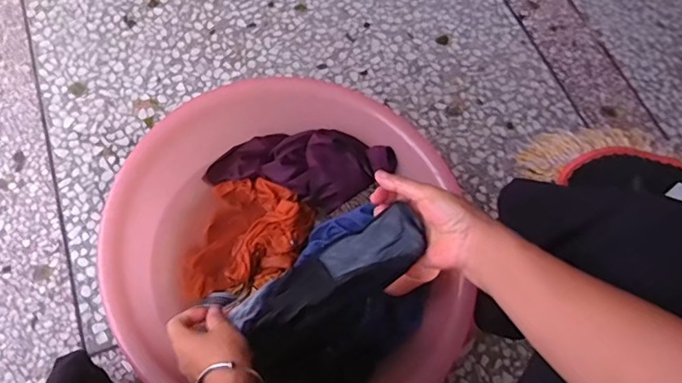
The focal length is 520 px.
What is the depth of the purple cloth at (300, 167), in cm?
84.3
